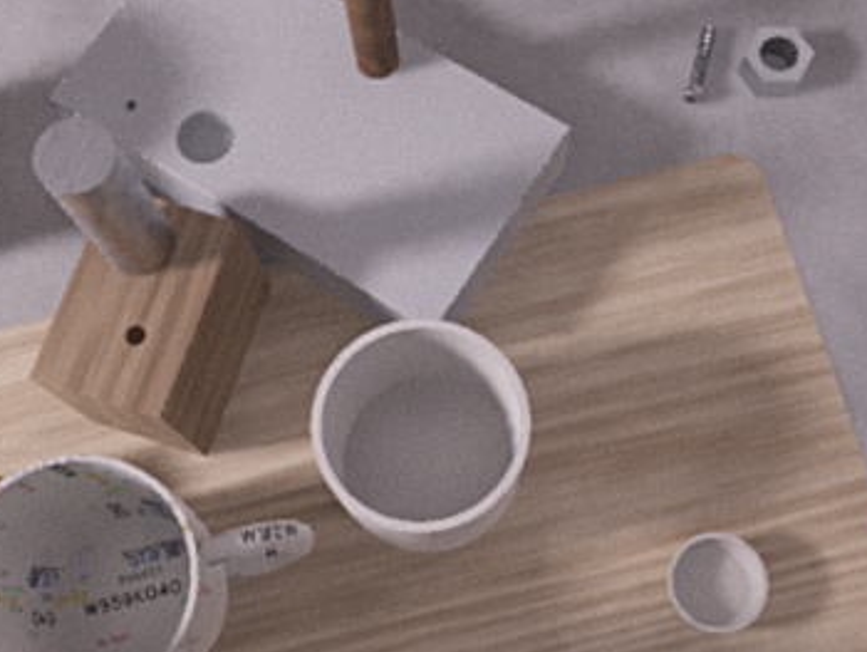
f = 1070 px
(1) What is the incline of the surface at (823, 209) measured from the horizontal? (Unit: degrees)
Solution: 0 deg
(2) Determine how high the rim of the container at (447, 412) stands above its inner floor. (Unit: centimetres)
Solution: 5.8 centimeters
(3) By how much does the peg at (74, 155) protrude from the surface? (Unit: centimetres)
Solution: 6.6 centimeters
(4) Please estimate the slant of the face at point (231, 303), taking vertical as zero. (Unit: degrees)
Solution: 0 deg
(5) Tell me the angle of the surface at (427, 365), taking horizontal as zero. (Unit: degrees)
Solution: 88 deg
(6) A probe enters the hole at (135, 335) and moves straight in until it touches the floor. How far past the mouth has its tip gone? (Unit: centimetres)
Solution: 0.7 centimeters
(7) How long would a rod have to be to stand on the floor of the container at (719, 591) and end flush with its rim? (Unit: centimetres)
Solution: 1.1 centimeters
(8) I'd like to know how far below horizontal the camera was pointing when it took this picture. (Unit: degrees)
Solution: 71 deg
